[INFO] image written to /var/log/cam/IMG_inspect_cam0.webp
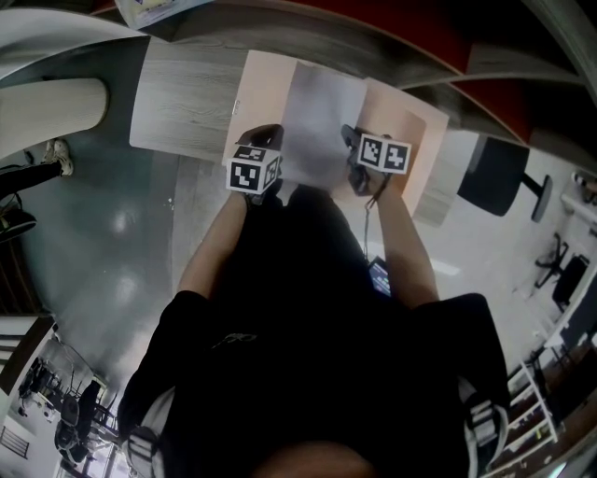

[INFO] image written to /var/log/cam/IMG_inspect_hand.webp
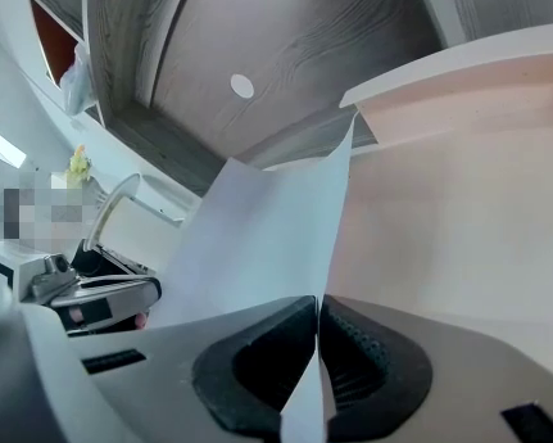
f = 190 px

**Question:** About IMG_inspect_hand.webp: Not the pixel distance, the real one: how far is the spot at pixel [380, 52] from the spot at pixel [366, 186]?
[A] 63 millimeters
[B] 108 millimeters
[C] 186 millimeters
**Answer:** [C] 186 millimeters

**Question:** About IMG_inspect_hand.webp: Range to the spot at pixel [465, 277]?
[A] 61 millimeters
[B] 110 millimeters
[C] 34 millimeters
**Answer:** [A] 61 millimeters

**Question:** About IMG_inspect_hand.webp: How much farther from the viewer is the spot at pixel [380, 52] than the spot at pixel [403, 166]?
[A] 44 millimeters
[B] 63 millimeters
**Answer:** [A] 44 millimeters

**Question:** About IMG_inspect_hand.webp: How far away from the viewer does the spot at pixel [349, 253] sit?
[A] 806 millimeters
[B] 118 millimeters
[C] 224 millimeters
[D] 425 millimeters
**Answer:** [B] 118 millimeters

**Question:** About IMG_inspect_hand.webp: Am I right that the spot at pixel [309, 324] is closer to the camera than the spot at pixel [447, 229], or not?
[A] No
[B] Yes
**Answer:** [A] No

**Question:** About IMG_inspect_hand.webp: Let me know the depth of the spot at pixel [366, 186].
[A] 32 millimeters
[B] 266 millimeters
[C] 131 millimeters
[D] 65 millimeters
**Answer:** [C] 131 millimeters

